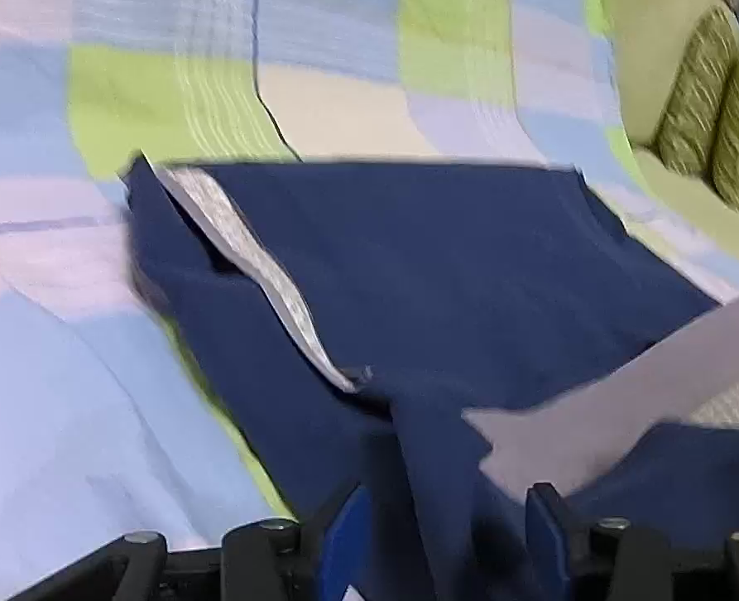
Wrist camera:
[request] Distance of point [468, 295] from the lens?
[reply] Approximately 36.5 centimetres.
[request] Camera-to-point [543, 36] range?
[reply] Approximately 74.7 centimetres.
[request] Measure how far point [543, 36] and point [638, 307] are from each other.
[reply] Approximately 48.4 centimetres.
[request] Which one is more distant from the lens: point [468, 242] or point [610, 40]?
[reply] Point [610, 40].
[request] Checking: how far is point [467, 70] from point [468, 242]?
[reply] Approximately 36.4 centimetres.
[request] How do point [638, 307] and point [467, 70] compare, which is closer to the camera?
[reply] Point [638, 307].
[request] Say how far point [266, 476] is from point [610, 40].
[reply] Approximately 84.4 centimetres.
